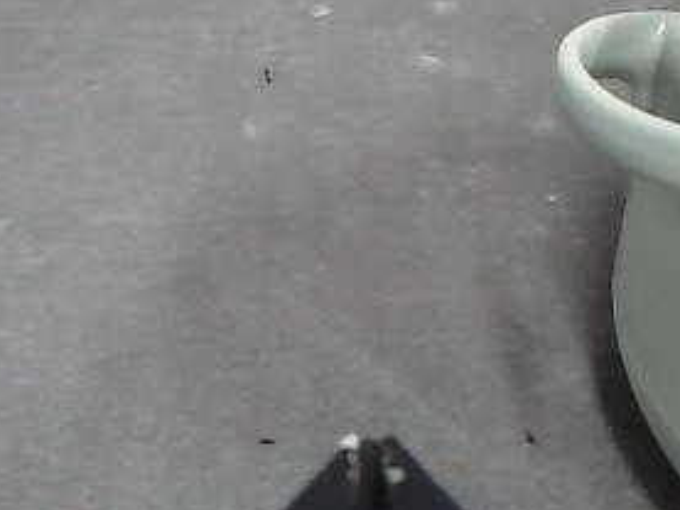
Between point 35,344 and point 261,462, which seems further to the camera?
point 35,344

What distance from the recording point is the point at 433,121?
0.486m

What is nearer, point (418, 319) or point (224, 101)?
point (418, 319)

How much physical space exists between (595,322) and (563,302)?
0.014 metres

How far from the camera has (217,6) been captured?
0.609m

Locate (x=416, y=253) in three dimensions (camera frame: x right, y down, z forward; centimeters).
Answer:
(2.7, 0.0, 40.0)

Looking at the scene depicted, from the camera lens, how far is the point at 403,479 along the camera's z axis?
0.117 m

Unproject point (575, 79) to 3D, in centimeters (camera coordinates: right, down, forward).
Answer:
(4.6, -3.4, 21.7)

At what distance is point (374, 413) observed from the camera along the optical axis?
32.9cm

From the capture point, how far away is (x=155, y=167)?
458 mm

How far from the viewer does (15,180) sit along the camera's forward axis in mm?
451

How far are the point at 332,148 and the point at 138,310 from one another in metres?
0.131

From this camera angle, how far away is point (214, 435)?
1.058 ft

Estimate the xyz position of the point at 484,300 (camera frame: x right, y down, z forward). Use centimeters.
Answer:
(4.9, 1.5, 37.4)

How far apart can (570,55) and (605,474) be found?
0.428ft

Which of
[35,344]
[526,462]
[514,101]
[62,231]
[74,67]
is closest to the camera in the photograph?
[526,462]

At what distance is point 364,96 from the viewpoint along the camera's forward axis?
510 mm

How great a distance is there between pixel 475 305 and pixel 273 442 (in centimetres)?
9.2

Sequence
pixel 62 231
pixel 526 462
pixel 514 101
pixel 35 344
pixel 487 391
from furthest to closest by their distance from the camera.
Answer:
pixel 514 101, pixel 62 231, pixel 35 344, pixel 487 391, pixel 526 462

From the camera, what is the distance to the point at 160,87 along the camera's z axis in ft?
1.716

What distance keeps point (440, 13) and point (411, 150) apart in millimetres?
154

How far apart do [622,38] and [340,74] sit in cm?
29.4
